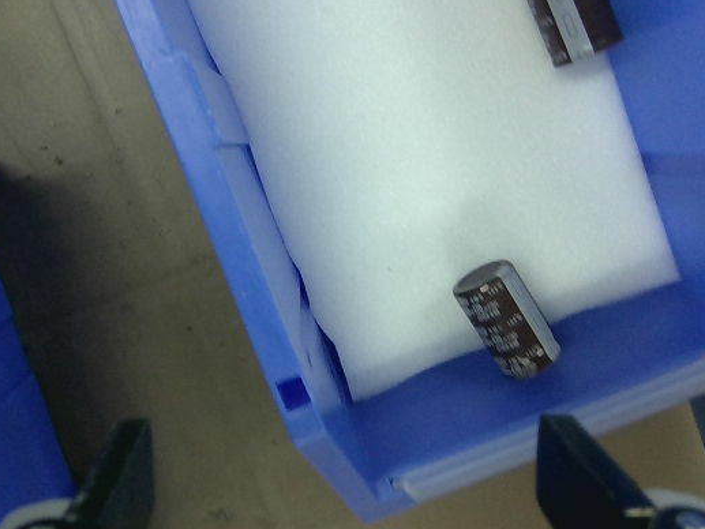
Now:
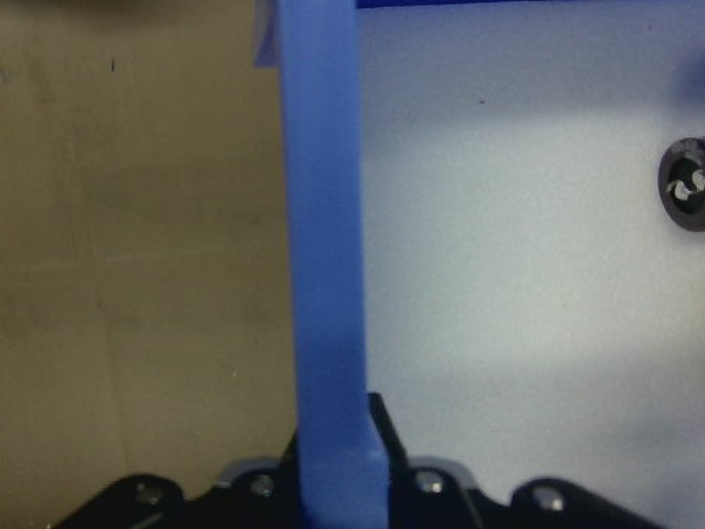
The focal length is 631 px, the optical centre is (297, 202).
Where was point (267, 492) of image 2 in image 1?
on the gripper
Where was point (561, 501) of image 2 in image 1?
on the gripper
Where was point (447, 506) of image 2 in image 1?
on the gripper
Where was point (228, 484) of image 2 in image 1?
on the gripper
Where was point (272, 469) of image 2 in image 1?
on the gripper
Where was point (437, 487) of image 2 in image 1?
on the gripper
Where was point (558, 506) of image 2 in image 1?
on the gripper
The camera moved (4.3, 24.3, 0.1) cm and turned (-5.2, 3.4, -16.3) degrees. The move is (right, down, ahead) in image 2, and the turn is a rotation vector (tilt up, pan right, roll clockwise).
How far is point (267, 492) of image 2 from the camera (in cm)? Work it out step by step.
In image 1: it moves with the camera, so can't triangulate
Depth ≈ 11.2 cm
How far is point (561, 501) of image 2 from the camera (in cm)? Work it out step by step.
In image 1: it moves with the camera, so can't triangulate
Depth ≈ 10.6 cm
